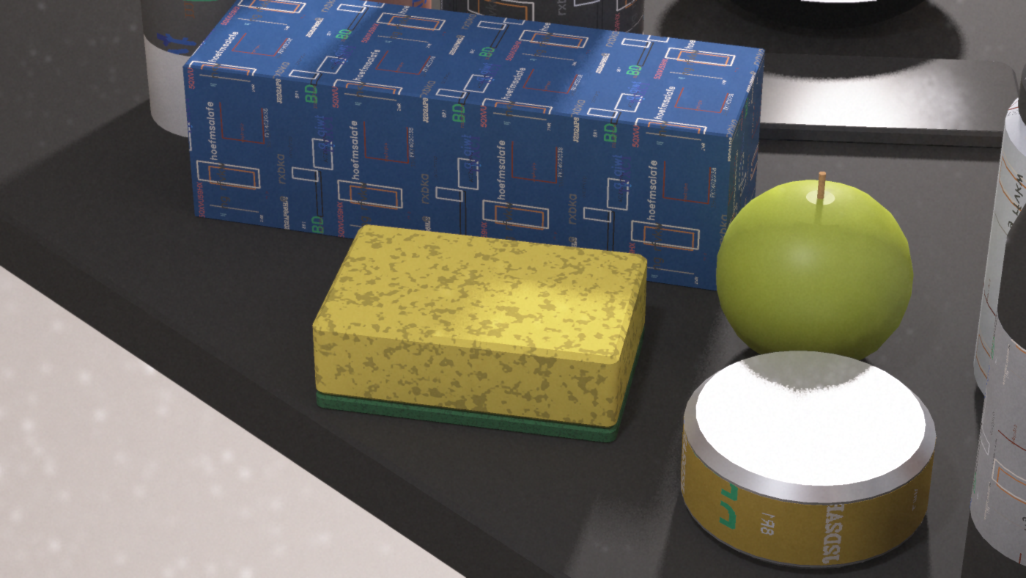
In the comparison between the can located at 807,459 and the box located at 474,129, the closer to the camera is the can.
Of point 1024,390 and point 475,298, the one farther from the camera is point 475,298.
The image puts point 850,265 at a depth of 84.9 centimeters.
